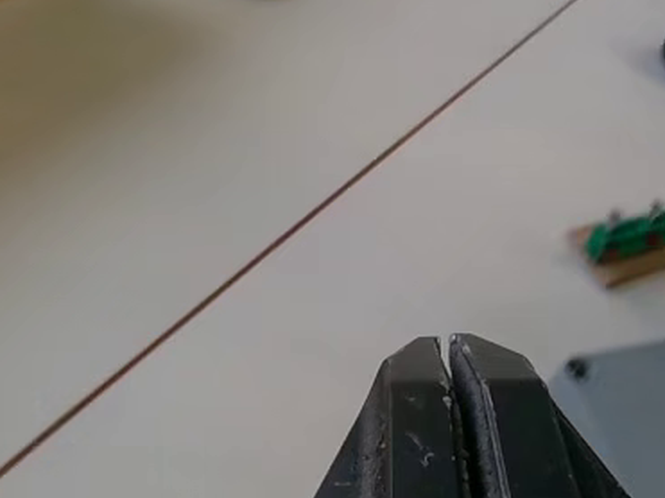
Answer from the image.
Q1. How far would I have to move to get from pixel [264, 4] to pixel [551, 457] in a straight line (centimeters)? Leave out the unit.
A1. 35.5

Q2. Distance, pixel [230, 337] to pixel [551, 495] (centimeters)? Leave out the unit.
A2. 19.6

Q3. For this image, determine the depth of pixel [264, 4]. (in centimeters) Leave out the unit.
A3. 38.2

Q4. From this vantage point, how far off is pixel [296, 276] (centimeters)? Leave out the unit.
A4. 26.9

Q5. Determine whether pixel [551, 495] or pixel [544, 72] is closer to the camera.
A5. pixel [551, 495]

Q6. Depth of pixel [230, 337] from the viewer (centimeters)? Leave out the unit.
A6. 24.8

Q7. Now find how far pixel [552, 482] is from pixel [296, 276]. (in centimeters) Leave out the unit.
A7. 21.0

